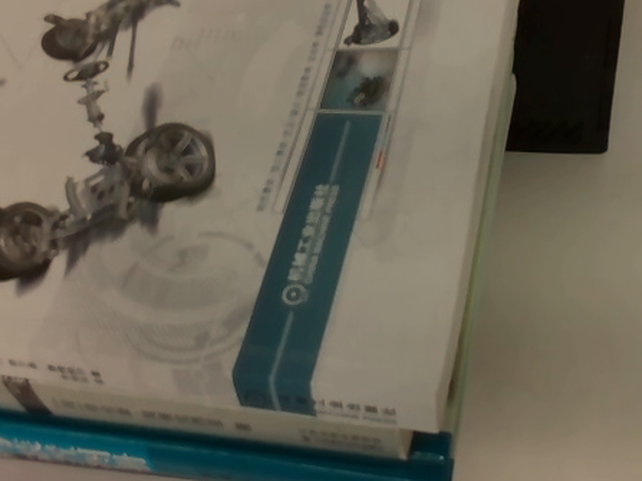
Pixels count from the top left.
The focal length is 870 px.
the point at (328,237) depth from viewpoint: 23.9 centimeters
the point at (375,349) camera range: 21.5 centimeters
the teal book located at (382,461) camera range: 23.6 centimeters
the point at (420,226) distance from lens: 23.4 centimeters
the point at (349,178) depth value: 24.9 centimeters
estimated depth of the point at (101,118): 28.4 centimeters
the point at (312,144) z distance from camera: 26.0 centimeters
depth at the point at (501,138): 32.8 centimeters
